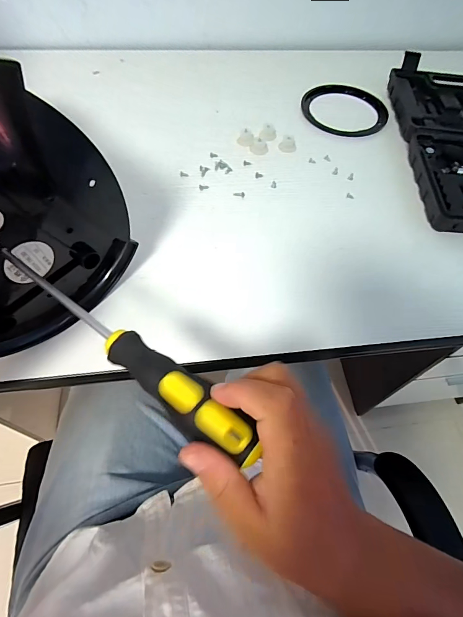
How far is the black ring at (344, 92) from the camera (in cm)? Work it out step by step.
Edge pixels: (300, 103), (388, 117)
Real span: about 13.8 cm
Span in pixels = sqrt((388 - 300)^2 + (117 - 103)^2) = 89 px
Focal length: about 350 px
Distance = focal length * real span / span in pixels = 350 * 13.8 / 89 = 54.3 cm
